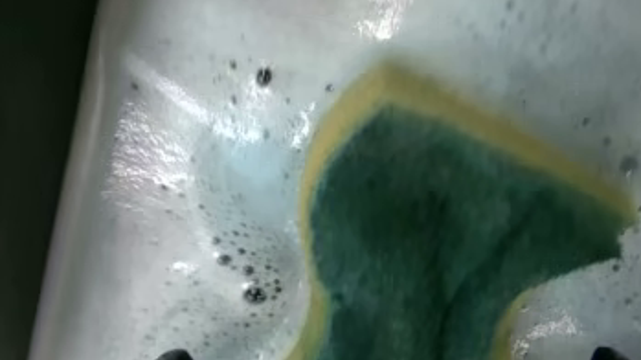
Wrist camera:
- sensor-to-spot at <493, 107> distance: 13.8 centimetres
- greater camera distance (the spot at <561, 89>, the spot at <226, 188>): the spot at <226, 188>
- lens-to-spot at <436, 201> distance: 10.7 centimetres
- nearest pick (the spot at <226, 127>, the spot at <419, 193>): the spot at <419, 193>
